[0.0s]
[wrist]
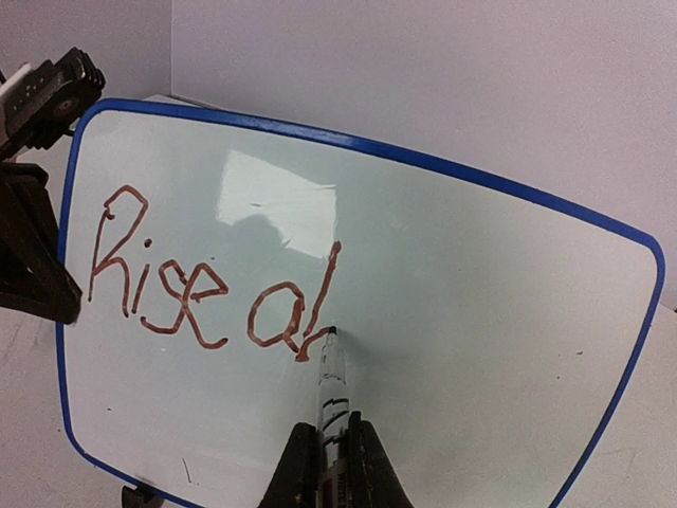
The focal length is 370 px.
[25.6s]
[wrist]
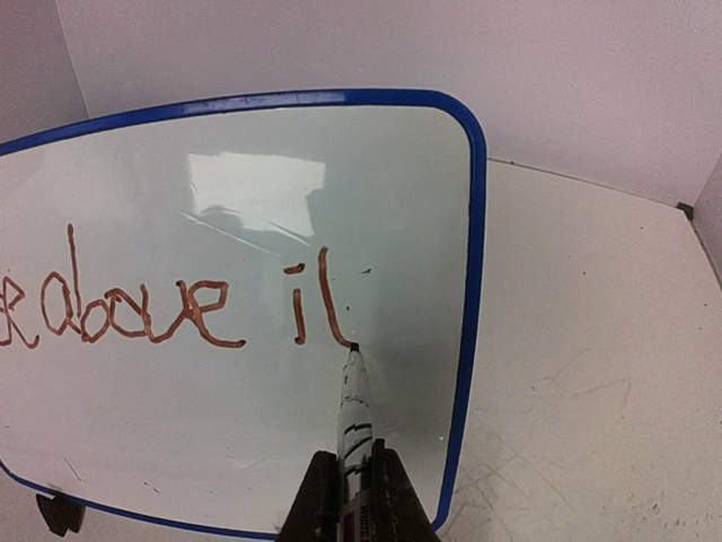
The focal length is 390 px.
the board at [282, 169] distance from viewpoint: 13 centimetres
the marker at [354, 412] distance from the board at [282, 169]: 8 centimetres
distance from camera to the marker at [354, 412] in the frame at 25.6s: 11 centimetres
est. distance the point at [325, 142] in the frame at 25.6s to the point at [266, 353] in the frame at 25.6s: 8 centimetres
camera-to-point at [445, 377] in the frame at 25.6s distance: 14 centimetres
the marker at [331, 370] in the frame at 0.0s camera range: 12 centimetres
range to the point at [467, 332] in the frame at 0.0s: 14 centimetres
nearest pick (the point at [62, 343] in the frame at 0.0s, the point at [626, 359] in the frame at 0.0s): the point at [626, 359] in the frame at 0.0s
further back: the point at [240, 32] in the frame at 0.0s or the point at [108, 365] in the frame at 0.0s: the point at [240, 32] in the frame at 0.0s
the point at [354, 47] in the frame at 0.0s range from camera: 51 centimetres
